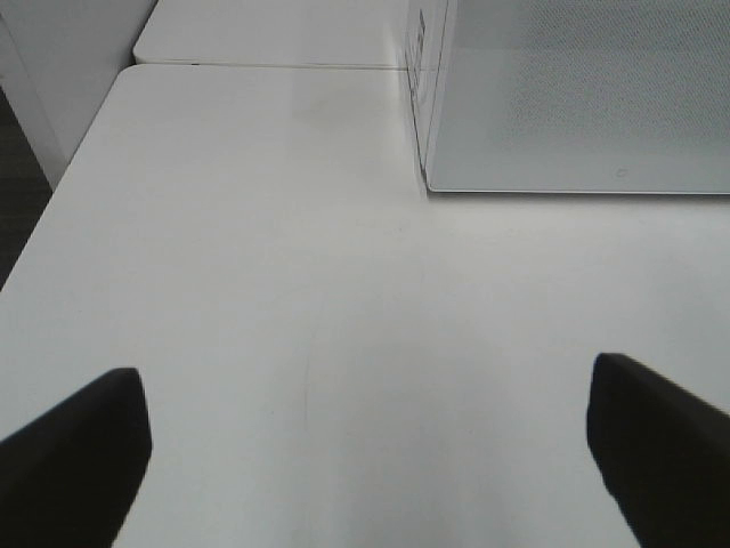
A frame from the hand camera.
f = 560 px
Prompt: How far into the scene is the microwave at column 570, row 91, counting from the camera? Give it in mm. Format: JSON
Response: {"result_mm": 429}

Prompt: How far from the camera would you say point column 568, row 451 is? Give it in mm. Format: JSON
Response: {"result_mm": 357}

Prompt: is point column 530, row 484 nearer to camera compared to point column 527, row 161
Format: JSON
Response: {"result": true}

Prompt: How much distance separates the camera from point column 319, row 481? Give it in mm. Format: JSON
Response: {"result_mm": 341}

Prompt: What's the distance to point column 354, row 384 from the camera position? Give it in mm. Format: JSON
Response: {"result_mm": 386}

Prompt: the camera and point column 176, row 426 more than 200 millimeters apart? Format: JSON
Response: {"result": true}

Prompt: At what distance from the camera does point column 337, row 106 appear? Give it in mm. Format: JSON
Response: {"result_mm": 617}

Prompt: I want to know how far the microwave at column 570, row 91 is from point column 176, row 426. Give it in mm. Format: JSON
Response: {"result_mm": 368}

